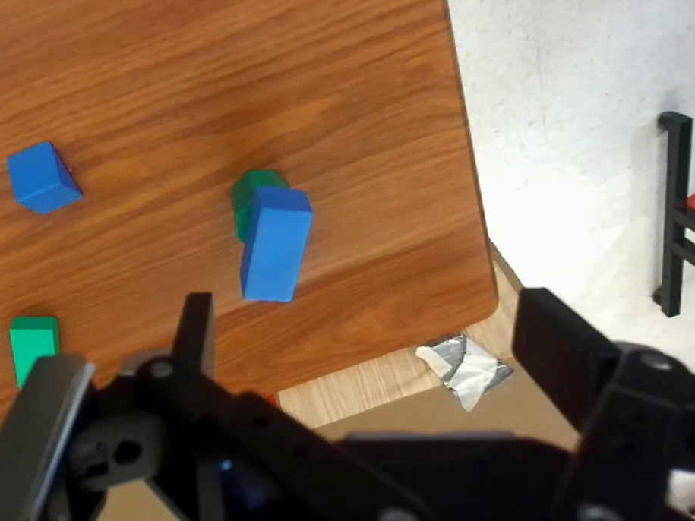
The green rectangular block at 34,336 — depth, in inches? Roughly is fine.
approximately 15 in
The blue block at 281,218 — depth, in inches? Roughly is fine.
approximately 12 in
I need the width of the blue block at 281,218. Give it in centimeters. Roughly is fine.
approximately 3 cm
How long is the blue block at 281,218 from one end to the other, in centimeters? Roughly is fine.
approximately 7 cm
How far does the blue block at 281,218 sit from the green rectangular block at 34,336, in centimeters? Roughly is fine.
approximately 20 cm
